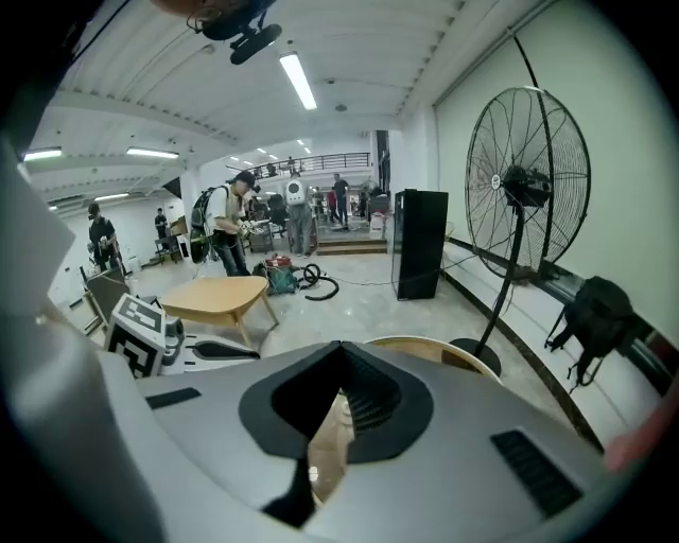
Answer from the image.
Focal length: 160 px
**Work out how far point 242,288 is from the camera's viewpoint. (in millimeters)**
Maybe 1024 mm.

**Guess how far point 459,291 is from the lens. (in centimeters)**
Roughly 160.2 cm from the viewpoint.

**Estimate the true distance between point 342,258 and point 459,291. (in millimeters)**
About 1993 mm.

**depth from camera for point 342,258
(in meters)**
Somewhere near 2.991 m.

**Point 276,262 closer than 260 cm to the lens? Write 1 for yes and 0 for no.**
1

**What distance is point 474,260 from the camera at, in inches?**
It's about 56.7 in away.

